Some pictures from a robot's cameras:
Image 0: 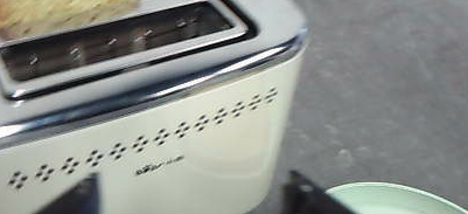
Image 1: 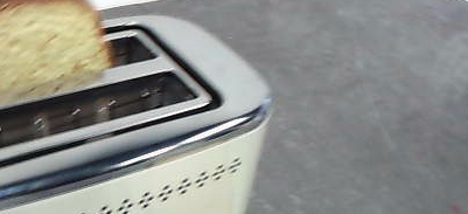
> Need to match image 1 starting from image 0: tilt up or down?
up
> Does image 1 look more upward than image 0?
yes
